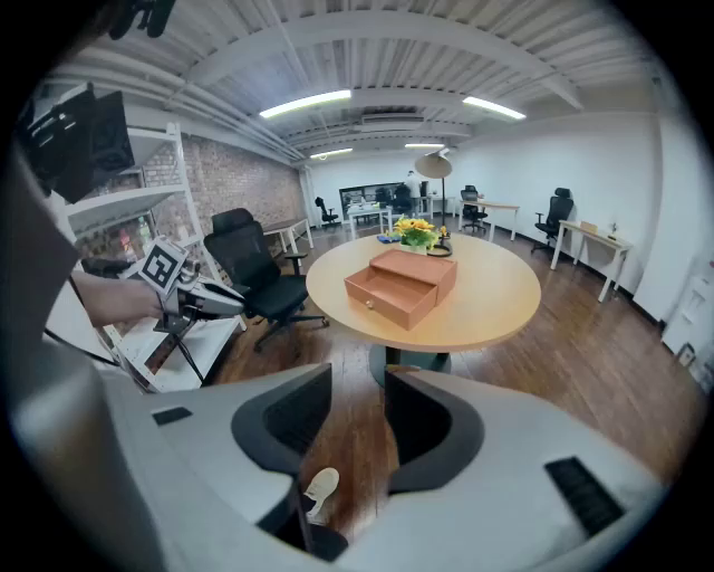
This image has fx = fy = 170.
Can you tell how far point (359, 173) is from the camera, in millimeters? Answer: 4925 millimeters.
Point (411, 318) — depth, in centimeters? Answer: 34.0 centimeters.
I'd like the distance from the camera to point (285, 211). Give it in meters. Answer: 4.041 meters.
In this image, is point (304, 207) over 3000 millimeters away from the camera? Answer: Yes.
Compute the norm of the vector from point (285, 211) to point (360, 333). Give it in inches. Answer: 180.3 inches.
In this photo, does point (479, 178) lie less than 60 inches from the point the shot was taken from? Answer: No.
